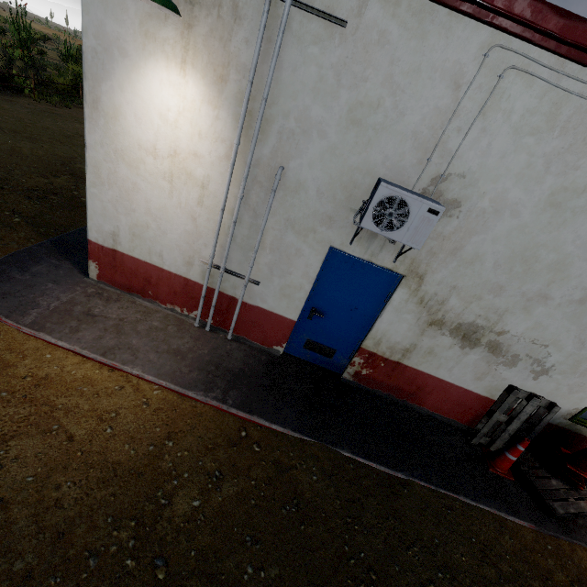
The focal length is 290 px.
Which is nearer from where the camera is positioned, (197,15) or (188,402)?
(197,15)

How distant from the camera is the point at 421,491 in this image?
398 cm

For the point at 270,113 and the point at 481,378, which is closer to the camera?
the point at 270,113

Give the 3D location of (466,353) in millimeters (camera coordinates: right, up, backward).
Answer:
(2690, -935, -4566)

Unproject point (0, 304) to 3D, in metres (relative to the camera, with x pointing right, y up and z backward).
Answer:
(-4.11, -0.16, -4.12)

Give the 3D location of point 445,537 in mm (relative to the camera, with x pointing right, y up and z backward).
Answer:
(1854, -2974, -3584)

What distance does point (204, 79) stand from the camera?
3406mm

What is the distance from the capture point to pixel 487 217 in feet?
11.8

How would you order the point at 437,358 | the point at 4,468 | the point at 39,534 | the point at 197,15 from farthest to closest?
the point at 437,358 → the point at 197,15 → the point at 4,468 → the point at 39,534

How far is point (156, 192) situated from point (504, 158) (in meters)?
4.40

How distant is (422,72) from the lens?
305 cm

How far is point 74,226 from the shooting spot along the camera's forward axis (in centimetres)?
636

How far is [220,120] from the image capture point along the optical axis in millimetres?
3584

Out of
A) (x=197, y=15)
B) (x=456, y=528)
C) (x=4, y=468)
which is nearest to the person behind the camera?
(x=4, y=468)

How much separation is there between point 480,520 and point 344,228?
431 cm

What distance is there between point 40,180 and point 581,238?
35.6ft

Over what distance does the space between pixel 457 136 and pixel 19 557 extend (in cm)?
561

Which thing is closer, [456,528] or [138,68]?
[138,68]

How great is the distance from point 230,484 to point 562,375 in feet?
16.5

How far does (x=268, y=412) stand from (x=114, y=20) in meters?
5.09

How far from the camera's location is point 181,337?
4.74 m

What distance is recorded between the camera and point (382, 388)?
205 inches

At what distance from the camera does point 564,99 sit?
2959mm
